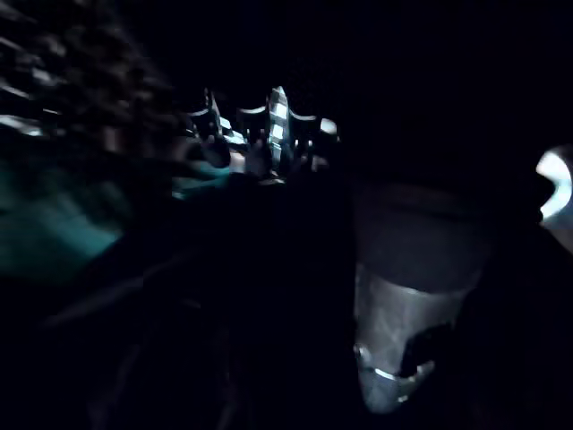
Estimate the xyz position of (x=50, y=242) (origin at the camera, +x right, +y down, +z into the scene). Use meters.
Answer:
(-0.078, 0.006, 0.088)

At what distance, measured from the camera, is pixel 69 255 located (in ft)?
0.30

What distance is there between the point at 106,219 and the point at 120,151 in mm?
24

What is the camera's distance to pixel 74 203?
0.09 metres

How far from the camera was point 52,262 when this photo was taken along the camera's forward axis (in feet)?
0.29

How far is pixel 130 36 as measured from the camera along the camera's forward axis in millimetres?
65

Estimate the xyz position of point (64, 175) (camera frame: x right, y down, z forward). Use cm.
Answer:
(-7.1, -1.5, 8.4)

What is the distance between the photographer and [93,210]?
0.295 feet

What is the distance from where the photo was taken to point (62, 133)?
83 mm

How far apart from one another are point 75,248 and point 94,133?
0.128 ft

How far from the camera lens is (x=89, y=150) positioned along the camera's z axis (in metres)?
0.08

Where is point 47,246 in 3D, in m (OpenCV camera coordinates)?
(-0.079, 0.008, 0.087)

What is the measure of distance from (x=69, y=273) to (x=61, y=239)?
0.01 metres

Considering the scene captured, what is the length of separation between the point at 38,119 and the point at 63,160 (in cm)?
1.4

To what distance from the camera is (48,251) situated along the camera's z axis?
0.09m

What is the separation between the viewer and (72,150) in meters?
0.08
